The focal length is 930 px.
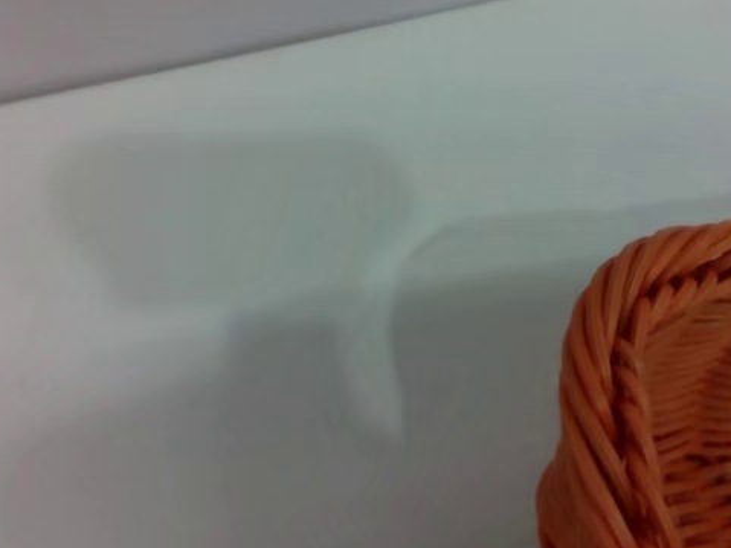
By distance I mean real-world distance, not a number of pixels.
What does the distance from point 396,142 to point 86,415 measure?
0.126 metres

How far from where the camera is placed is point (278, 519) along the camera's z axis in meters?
0.259

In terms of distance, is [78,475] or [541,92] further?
[541,92]

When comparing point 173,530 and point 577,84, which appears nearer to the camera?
point 173,530

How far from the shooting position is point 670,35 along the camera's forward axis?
0.324 metres

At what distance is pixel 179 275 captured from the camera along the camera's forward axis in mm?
280

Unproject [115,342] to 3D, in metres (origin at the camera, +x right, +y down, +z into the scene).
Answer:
(-0.072, 0.020, 0.272)

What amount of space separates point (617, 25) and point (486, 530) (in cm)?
17.9

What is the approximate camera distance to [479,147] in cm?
30.3

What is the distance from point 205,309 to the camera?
277 millimetres

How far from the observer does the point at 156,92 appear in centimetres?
29.9

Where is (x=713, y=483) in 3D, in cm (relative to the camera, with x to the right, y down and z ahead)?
(10.0, 6.0, 26.8)

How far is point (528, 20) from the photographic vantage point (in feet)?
1.053

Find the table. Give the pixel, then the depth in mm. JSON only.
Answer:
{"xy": [220, 383], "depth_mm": 270}

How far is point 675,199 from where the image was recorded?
0.989 ft

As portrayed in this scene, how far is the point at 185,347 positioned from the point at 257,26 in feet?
0.347

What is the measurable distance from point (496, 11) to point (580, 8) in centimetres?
3.0
